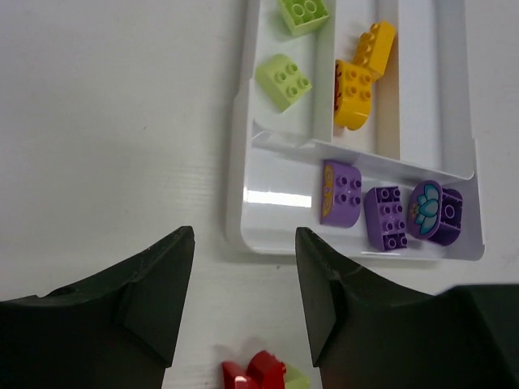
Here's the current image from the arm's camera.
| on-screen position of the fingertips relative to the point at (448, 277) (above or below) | above |
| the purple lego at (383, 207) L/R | right |
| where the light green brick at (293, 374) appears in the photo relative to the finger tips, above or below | below |
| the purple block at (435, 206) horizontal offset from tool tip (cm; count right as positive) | +17.7 |
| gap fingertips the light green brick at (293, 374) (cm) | 16.1 |
